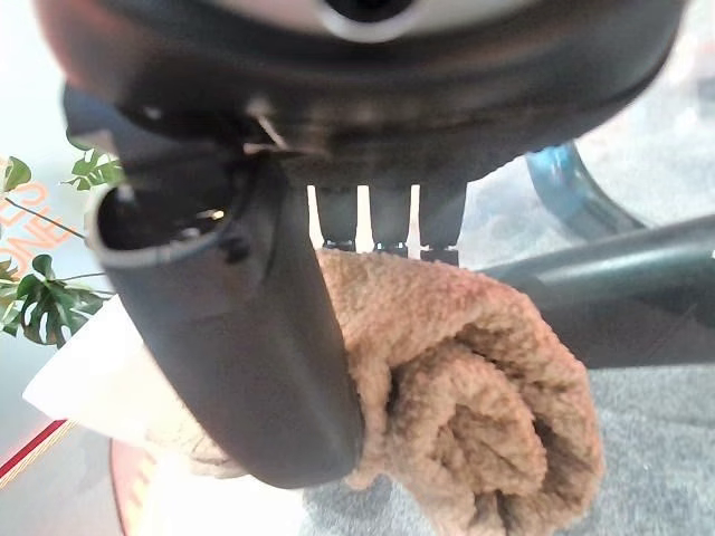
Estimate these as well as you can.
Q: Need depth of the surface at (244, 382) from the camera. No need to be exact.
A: Looks like 62 millimetres.
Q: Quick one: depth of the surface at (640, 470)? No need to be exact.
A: 357 millimetres, roughly.
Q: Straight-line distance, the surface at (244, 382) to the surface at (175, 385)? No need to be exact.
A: Straight line: 13 millimetres.
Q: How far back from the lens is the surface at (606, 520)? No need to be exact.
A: The camera is 345 millimetres from the surface at (606, 520).
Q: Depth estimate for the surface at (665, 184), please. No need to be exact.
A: It's 599 millimetres away.
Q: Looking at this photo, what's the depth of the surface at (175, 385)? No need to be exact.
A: Depth: 62 millimetres.
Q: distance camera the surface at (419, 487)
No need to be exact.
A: Its depth is about 77 millimetres.
